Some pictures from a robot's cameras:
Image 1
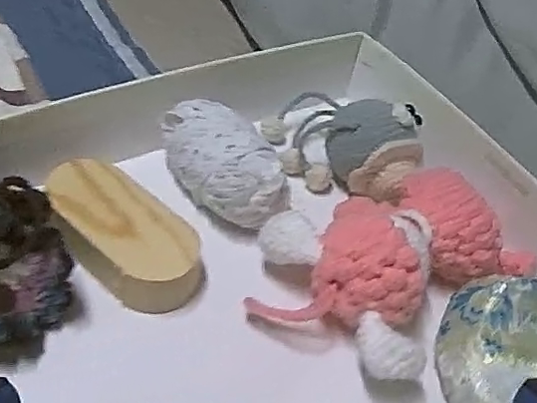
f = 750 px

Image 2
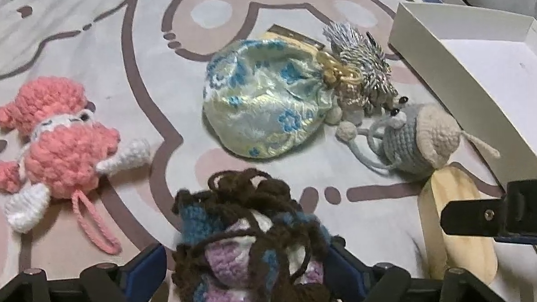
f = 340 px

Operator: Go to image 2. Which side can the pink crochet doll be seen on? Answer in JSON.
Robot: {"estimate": "left"}
